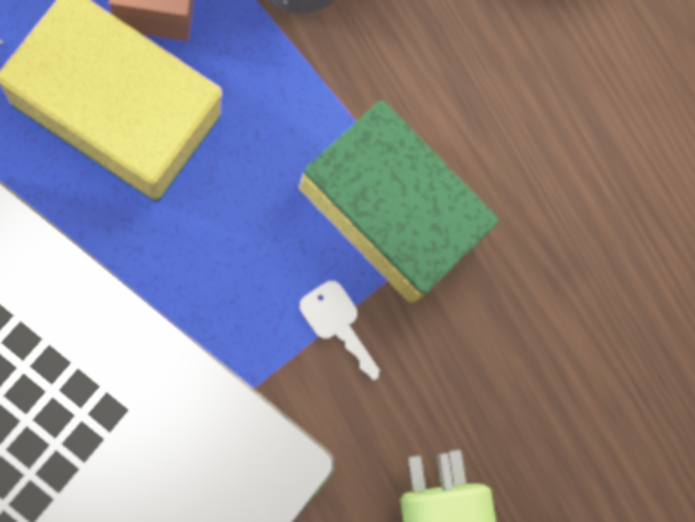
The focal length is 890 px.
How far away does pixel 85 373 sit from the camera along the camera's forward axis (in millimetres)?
449

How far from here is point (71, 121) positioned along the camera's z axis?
448mm

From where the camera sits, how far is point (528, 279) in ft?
1.68

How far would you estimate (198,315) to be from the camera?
477 millimetres
